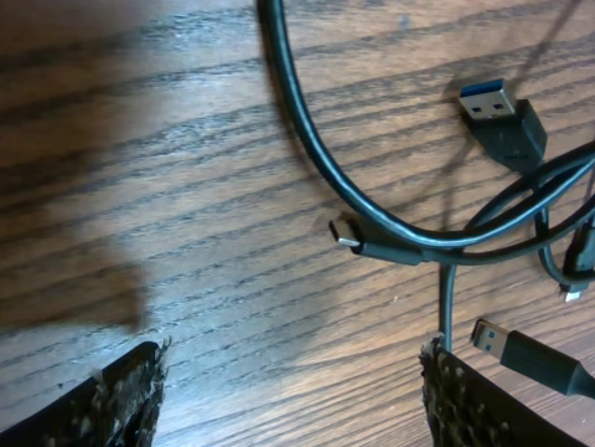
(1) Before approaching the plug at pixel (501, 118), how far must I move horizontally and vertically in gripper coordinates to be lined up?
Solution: 58 millimeters right, 49 millimeters up
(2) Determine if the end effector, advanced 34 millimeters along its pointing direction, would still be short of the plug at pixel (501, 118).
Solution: yes
